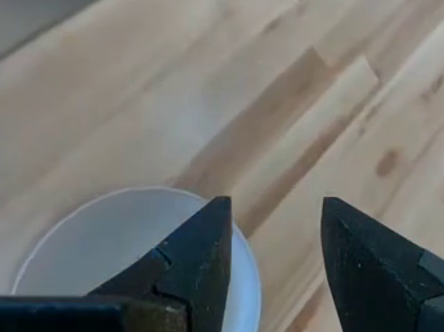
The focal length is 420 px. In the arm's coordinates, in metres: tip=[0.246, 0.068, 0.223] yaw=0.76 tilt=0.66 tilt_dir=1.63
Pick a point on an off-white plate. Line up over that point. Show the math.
Off-white plate: at (108, 245)
Where the gripper would land: (120, 208)
Offset right in the picture ≈ -0.007 m
Offset up in the picture ≈ -0.028 m
Picture right, in the arm's axes = (cos(yaw), sin(yaw)) = (cos(0.76), sin(0.76)) = (0.725, 0.689)
Picture up, in the arm's axes = (-sin(yaw), cos(yaw)) = (-0.689, 0.725)
Move = offset right × picture right + offset up × picture up = -0.007 × (0.725, 0.689) + (-0.028) × (-0.689, 0.725) = (0.014, -0.025) m
New position = tip + move = (0.246, 0.068) + (0.014, -0.025) = (0.260, 0.043) m
Distance to move = √(0.014² + (-0.025)²) = 0.029 m
Lined up to begin with (within 0.02 m)? 0.029 ≥ 0.02, so no
